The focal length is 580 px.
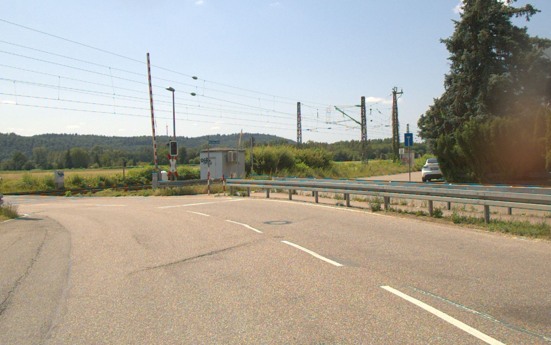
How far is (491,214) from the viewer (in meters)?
13.7

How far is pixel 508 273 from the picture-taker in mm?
8044

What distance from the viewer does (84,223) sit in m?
16.7

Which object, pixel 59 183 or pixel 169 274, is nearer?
pixel 169 274

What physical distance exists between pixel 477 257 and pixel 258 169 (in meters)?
31.2

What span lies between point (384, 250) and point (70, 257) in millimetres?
5420

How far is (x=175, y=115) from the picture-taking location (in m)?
33.2

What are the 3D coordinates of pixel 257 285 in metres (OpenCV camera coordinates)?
(-0.23, 1.35, 7.40)

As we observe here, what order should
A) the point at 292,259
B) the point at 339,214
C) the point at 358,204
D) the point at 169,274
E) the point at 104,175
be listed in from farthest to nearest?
the point at 104,175 > the point at 358,204 > the point at 339,214 > the point at 292,259 > the point at 169,274

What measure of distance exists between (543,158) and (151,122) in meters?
19.8

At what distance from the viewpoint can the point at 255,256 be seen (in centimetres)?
972

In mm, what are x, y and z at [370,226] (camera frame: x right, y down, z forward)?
(2258, 1215, 13864)

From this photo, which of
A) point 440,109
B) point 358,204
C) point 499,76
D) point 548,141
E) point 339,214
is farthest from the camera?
point 440,109

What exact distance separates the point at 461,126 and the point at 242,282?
2251 centimetres

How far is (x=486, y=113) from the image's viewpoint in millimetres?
26704

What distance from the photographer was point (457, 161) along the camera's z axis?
89.9 feet

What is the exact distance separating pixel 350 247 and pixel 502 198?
4384 mm

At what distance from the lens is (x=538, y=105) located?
29947 millimetres

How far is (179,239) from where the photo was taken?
12.2 meters

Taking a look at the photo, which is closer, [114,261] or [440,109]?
[114,261]

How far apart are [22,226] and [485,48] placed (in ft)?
76.9

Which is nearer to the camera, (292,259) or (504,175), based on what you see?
(292,259)

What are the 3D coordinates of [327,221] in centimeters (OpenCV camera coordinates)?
(136, 121, 1519)
